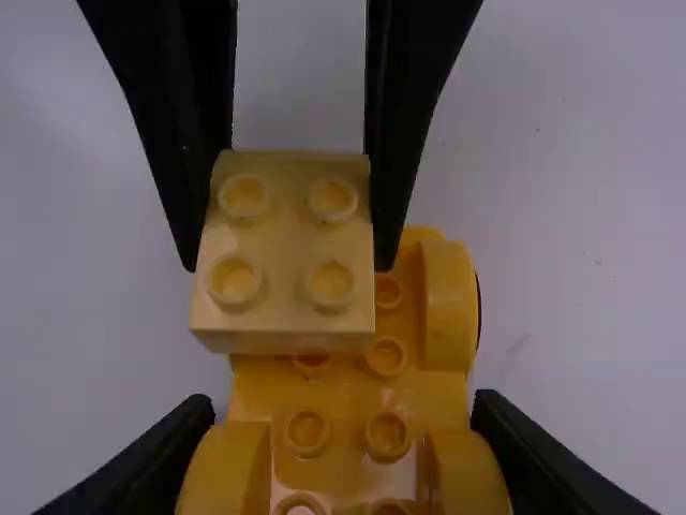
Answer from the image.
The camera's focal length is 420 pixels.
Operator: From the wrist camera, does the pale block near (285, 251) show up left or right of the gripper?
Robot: left
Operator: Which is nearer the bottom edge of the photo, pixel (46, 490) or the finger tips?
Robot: pixel (46, 490)
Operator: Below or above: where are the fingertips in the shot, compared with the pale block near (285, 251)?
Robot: below
